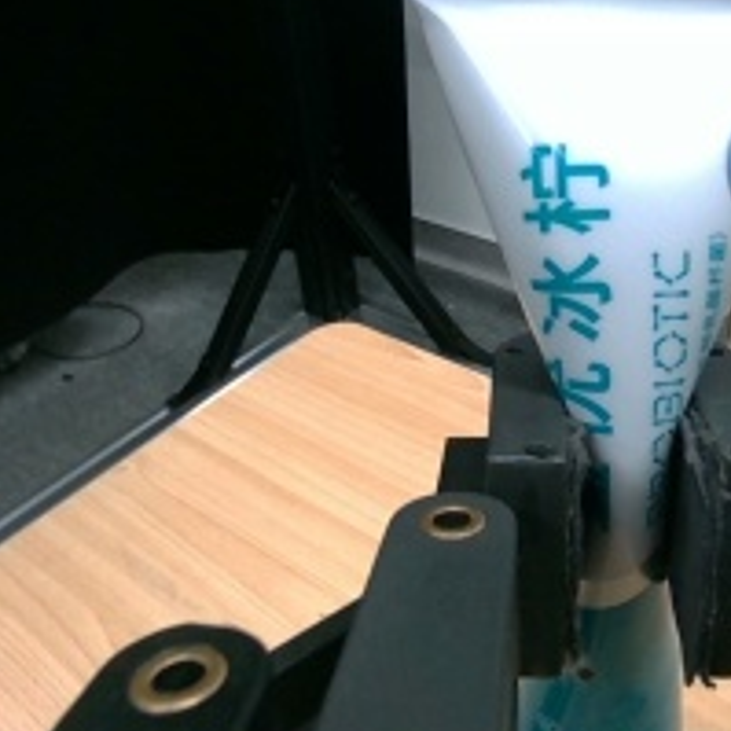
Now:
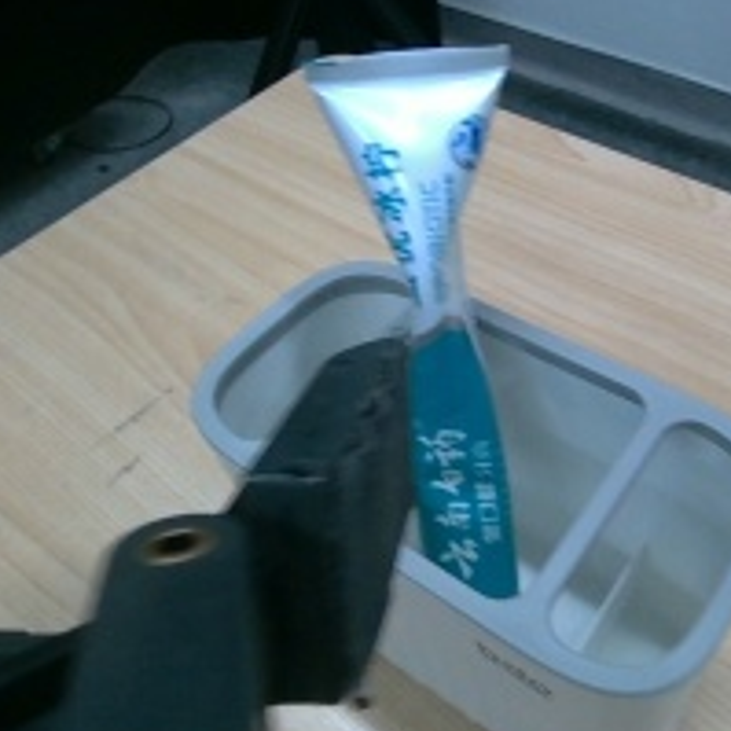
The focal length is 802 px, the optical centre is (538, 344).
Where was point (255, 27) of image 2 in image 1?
[235, 235]
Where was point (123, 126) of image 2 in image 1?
[91, 332]
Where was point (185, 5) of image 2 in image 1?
[166, 220]
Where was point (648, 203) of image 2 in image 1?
hidden
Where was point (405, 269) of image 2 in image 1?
moved
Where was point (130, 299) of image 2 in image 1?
[112, 625]
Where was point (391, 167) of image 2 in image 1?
moved
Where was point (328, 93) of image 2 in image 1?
moved
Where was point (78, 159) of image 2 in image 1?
[41, 367]
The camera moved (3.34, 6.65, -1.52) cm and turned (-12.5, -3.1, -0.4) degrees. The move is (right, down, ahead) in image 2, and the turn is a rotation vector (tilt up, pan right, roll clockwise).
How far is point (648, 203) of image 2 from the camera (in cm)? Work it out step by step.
In image 1: hidden, so can't triangulate
Depth by eye ~ 43.9 cm
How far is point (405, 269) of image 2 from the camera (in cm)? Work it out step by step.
In image 1: it moved, so can't triangulate
Depth by eye ~ 18.7 cm
